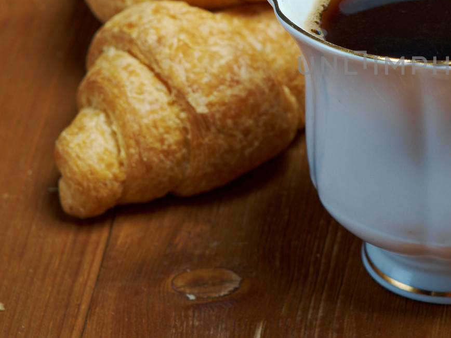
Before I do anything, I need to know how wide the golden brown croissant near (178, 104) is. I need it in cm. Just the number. 5.2
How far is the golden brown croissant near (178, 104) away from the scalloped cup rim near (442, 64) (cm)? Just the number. 10.0
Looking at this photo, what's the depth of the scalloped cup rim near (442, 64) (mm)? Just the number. 342
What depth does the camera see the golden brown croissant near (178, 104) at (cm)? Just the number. 41.5
